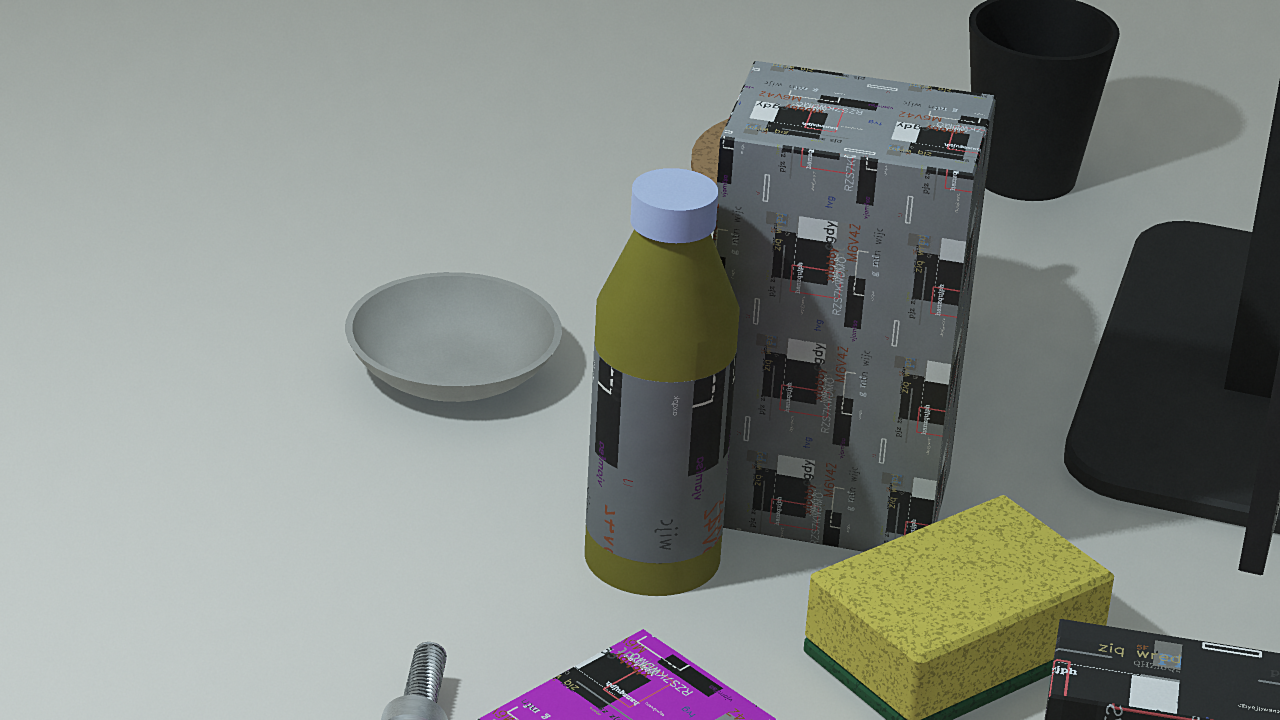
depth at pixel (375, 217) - 134.5 cm
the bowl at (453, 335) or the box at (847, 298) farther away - the bowl
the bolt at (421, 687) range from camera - 104.0 cm
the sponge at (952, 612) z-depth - 105.9 cm
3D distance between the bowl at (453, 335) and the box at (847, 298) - 22.4 cm
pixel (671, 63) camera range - 148.6 cm
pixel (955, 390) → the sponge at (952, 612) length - 11.7 cm
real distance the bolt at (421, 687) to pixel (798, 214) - 21.3 cm
